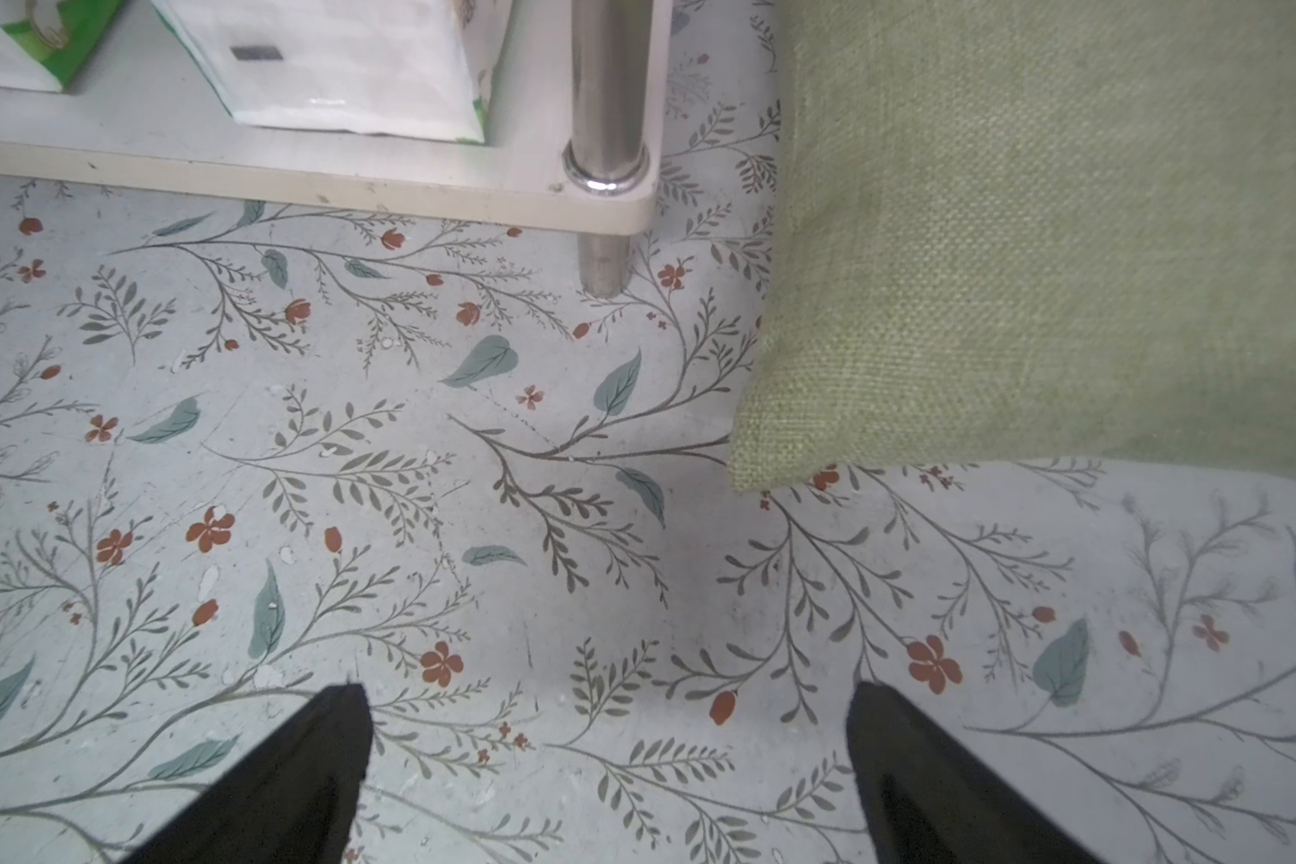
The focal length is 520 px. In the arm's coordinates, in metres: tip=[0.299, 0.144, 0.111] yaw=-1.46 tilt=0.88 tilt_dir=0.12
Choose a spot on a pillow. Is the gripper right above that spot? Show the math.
Pillow: pixel (1065, 230)
Going straight down, the gripper lands at: (611, 695)
Gap right in the image ≈ 0.113 m
Gap up in the image ≈ 0.102 m
Image right, in the arm's axes = (cos(yaw), sin(yaw)) = (cos(-1.46), sin(-1.46)) = (0.111, -0.994)
Image up, in the arm's axes = (-sin(yaw), cos(yaw)) = (0.994, 0.111)
Move = gap right × image right + gap up × image up = 0.113 × (0.111, -0.994) + 0.102 × (0.994, 0.111) = (0.114, -0.101) m
New position = tip + move = (0.299, 0.144) + (0.114, -0.101) = (0.413, 0.043) m
Distance to move = √(0.114² + (-0.101)²) = 0.152 m
Lined up (within 0.02 m)? 0.152 ≥ 0.02, so no
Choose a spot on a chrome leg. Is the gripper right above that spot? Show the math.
Chrome leg: pixel (606, 159)
Going straight down, the gripper lands at: (611, 695)
Gap right in the image ≈ -0.002 m
Gap up in the image ≈ 0.156 m
Image right, in the arm's axes = (cos(yaw), sin(yaw)) = (cos(-1.46), sin(-1.46)) = (0.111, -0.994)
Image up, in the arm's axes = (-sin(yaw), cos(yaw)) = (0.994, 0.111)
Move = gap right × image right + gap up × image up = -0.002 × (0.111, -0.994) + 0.156 × (0.994, 0.111) = (0.155, 0.019) m
New position = tip + move = (0.299, 0.144) + (0.155, 0.019) = (0.454, 0.163) m
Distance to move = √(0.155² + 0.019²) = 0.156 m
Lined up (within 0.02 m)? 0.156 ≥ 0.02, so no
